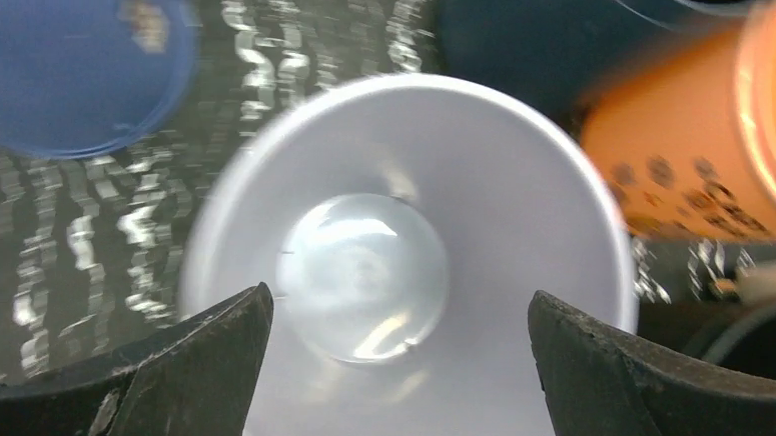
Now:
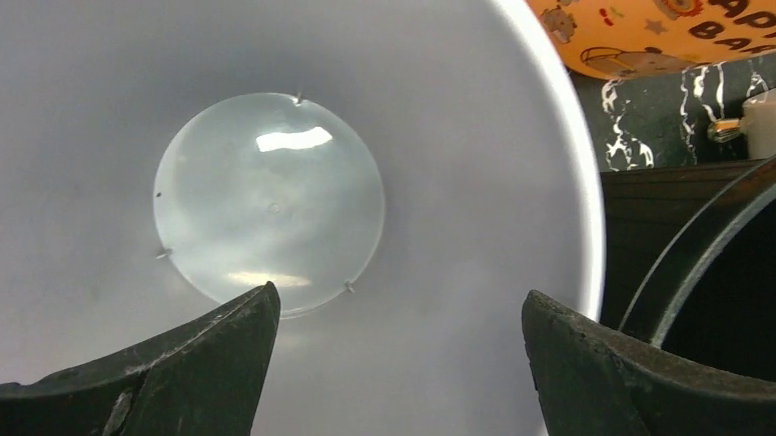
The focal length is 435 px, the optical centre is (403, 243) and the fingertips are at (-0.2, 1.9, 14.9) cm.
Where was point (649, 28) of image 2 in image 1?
[676, 210]
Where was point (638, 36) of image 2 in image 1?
[670, 214]
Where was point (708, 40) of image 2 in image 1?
[718, 226]
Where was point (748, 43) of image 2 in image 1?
[738, 231]
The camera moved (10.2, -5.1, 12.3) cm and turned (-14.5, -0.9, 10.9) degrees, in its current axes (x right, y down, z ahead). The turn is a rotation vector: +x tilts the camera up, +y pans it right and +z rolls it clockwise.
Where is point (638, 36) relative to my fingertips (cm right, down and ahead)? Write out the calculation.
In image 1: (670, 214)
Lens distortion: small
Without the rotation = (670, 214) rotated by (14.5, 0.9, -10.9) degrees = (676, 43)
Parallax in x = 676 - 638 = 38 px
Pixels from centre = 676 - 403 = 273 px
Depth = (focal length · move right - pixels from centre · move ahead) / parallax = (435 · 10.2 - 273 · 12.3) / 38 = (4437 - 3357.9) / 38 = 1079.1 / 38 = 28.4 cm
Right of the camera ≈ 15.6 cm
Down from the camera ≈ -13.7 cm
Offset = (right, down, depth) - fingertips = (15.6, -13.7, 28.4) - (-0.2, 1.9, 14.9) = (15.8, -15.6, 13.5) cm
Between the fingers? no
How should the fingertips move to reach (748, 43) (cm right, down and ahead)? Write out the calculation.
In image 1: (738, 231)
Lens distortion: small
Without the rotation = (738, 231) rotated by (14.5, 0.9, -10.9) degrees = (750, 47)
Parallax in y = 47 - 43 = 4 px, too small to triangulate
Depth ≈ 25.3 cm
Right of the camera ≈ 20.4 cm
Down from the camera ≈ -11.8 cm
Offset = (right, down, depth) - fingertips = (20.4, -11.8, 25.3) - (-0.2, 1.9, 14.9) = (20.6, -13.7, 10.4) cm
Between the fingers? no
